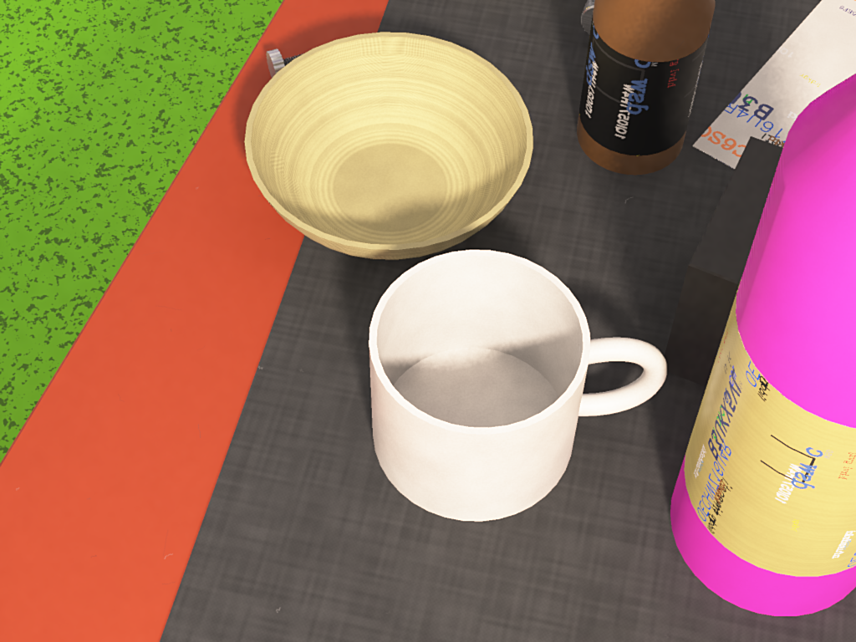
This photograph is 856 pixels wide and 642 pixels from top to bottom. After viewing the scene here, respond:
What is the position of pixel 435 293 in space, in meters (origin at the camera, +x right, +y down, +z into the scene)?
(0.003, -0.012, 0.640)

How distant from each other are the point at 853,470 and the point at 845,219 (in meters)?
0.119

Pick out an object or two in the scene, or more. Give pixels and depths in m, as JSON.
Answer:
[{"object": "mug", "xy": [487, 374], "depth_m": 0.674}]

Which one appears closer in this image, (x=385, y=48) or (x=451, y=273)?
(x=451, y=273)

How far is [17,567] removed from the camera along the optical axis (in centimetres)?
62.3

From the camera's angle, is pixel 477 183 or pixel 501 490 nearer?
pixel 501 490

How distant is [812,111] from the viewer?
449 millimetres

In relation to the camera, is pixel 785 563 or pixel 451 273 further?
pixel 451 273

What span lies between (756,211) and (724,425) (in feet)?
0.419

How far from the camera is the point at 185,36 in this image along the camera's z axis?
6.942ft

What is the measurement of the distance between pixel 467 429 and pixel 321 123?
23.5cm

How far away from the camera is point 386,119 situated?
2.482 feet

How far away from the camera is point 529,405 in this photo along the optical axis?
0.665 meters

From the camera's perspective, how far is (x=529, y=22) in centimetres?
80.8

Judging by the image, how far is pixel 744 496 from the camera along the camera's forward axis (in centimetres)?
55.1

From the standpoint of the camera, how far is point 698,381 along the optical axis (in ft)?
2.213

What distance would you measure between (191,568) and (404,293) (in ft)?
0.485

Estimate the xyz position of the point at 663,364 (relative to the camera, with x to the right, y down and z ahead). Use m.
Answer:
(0.100, 0.018, 0.619)
